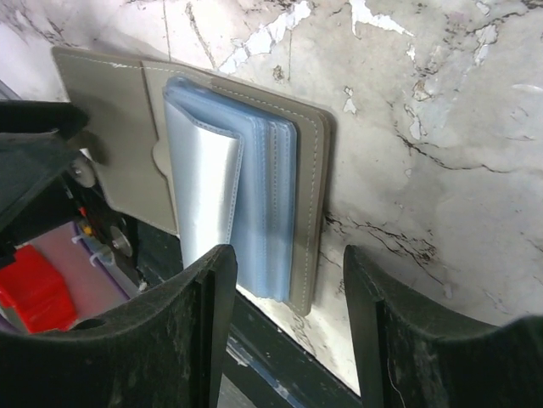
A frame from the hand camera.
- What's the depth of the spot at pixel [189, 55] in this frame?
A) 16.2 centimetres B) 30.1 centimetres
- A
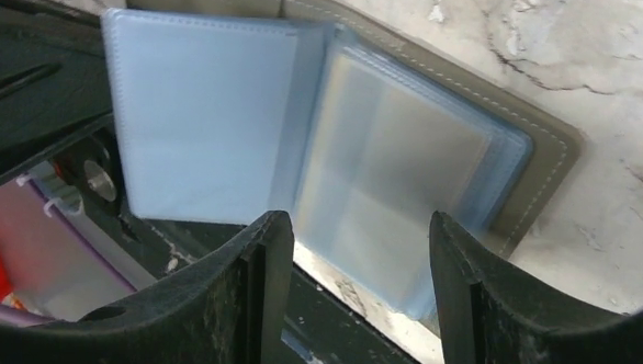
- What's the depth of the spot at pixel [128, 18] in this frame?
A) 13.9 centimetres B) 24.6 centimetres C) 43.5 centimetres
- A
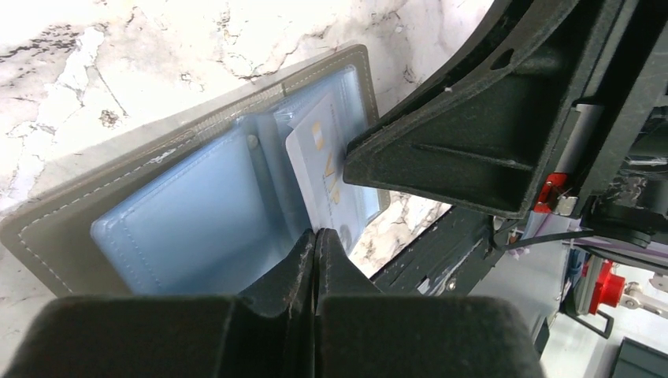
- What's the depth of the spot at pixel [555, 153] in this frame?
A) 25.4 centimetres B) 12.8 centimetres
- B
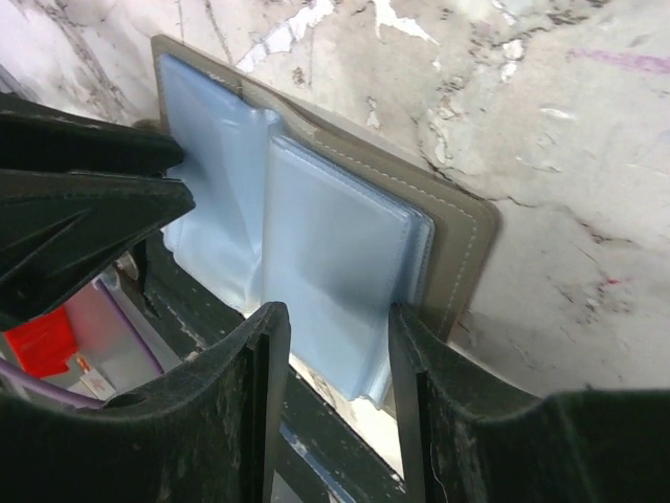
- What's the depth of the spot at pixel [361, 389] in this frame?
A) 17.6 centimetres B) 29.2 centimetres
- A
